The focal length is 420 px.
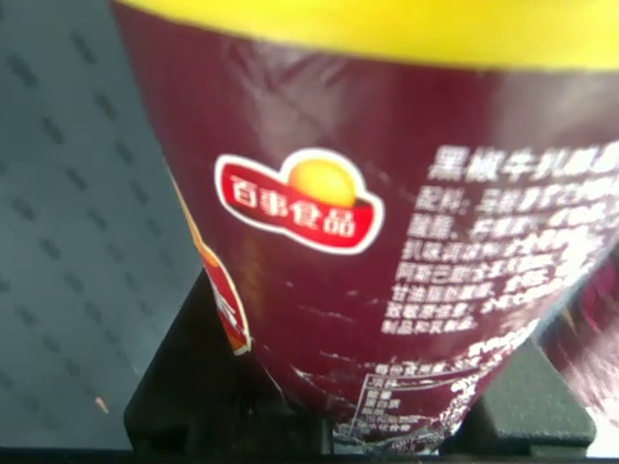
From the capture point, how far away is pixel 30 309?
185 mm

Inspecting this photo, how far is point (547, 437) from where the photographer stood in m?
0.068

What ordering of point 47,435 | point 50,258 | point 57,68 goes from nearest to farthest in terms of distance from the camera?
1. point 57,68
2. point 50,258
3. point 47,435

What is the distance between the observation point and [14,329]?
18.2 centimetres

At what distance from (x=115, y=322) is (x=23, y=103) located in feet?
0.415

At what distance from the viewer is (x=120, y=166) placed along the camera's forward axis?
0.194 metres

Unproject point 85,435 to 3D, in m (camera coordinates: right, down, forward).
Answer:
(-0.133, 0.121, 0.244)

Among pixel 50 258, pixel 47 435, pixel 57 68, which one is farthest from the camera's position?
pixel 47 435

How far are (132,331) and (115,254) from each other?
0.057m

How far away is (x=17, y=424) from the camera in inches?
7.97

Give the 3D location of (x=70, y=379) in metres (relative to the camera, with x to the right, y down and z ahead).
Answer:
(-0.128, 0.079, 0.219)

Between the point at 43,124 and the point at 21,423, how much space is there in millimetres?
152

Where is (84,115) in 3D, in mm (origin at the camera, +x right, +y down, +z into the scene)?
(-92, -48, 169)

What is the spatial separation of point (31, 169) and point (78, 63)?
0.147 feet

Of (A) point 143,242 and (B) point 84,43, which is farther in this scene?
(A) point 143,242

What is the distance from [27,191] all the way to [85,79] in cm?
5.0

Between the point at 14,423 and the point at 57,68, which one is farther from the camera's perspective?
the point at 14,423

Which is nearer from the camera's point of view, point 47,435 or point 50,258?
point 50,258

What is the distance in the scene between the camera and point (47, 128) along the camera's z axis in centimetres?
15.9

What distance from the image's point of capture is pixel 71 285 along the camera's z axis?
0.197 m

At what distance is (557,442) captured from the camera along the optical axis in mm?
68

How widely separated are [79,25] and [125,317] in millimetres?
151

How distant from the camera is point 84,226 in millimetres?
190
